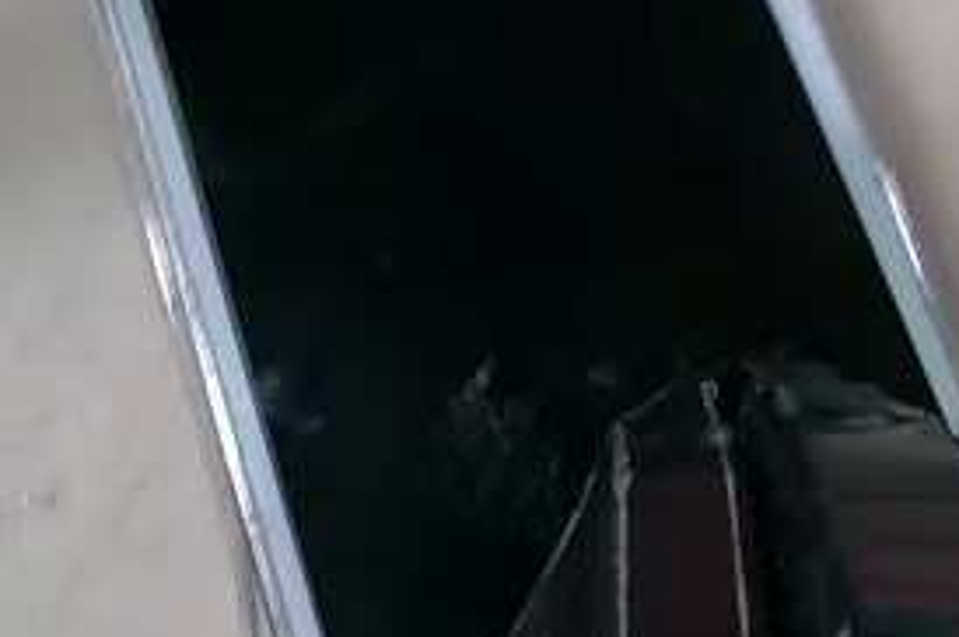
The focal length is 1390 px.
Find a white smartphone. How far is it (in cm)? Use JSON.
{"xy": [502, 145], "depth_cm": 11.2}
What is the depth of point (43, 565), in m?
0.113
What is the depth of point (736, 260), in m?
0.109
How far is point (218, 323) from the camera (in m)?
0.111
